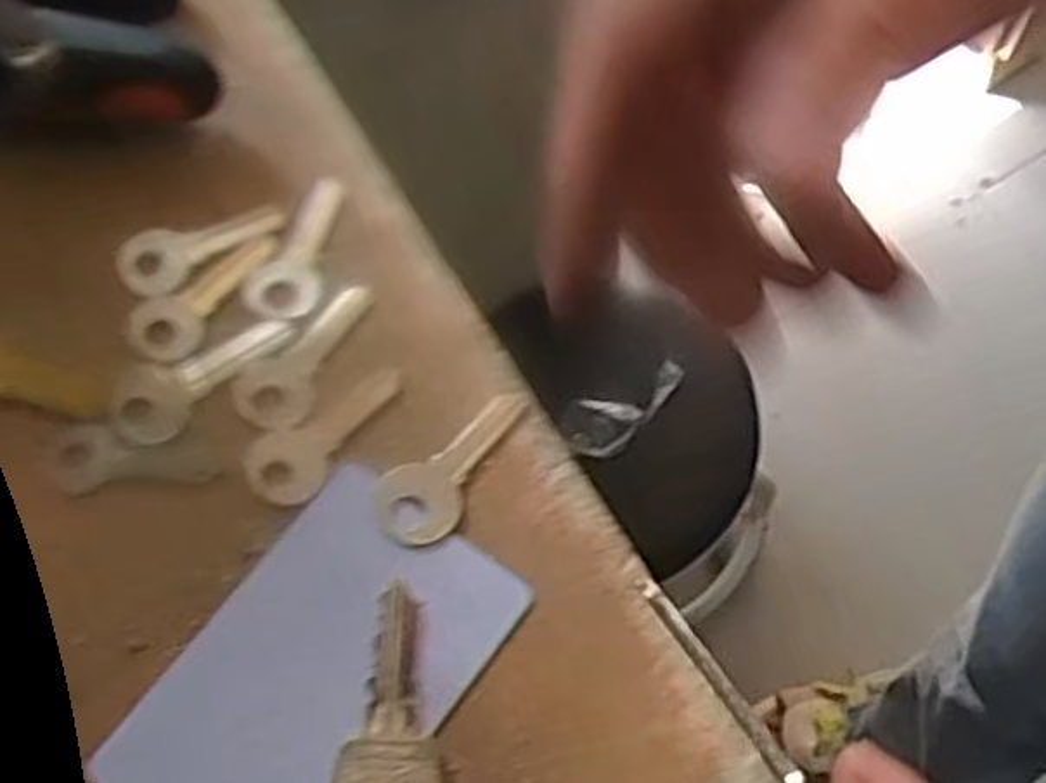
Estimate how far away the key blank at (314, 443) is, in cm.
25.8
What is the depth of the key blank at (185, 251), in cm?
28.2
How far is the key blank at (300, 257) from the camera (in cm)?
28.0
